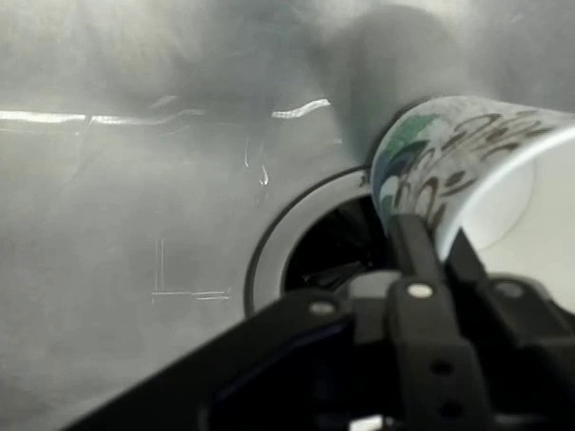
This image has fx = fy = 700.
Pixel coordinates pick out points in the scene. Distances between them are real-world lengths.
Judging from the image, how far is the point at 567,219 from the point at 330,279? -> 9.5 centimetres or so.
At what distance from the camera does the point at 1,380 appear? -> Somewhere near 29.0 centimetres.
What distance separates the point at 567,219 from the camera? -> Its depth is about 22.8 centimetres.
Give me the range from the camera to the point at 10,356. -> 28.6 centimetres, roughly.
